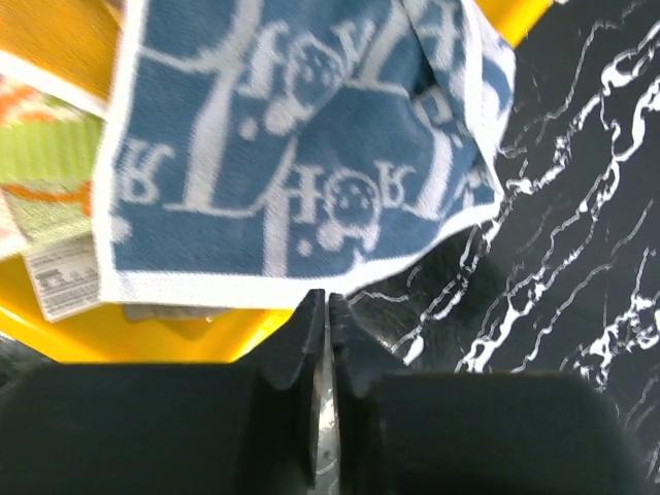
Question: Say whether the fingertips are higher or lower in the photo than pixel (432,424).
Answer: higher

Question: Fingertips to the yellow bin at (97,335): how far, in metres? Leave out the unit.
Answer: 0.111

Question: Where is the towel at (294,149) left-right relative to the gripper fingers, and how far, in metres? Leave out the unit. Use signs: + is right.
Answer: -0.013

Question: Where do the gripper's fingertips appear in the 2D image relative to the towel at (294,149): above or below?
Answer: below

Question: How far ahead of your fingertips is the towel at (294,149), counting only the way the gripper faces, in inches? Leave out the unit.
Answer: 2.1

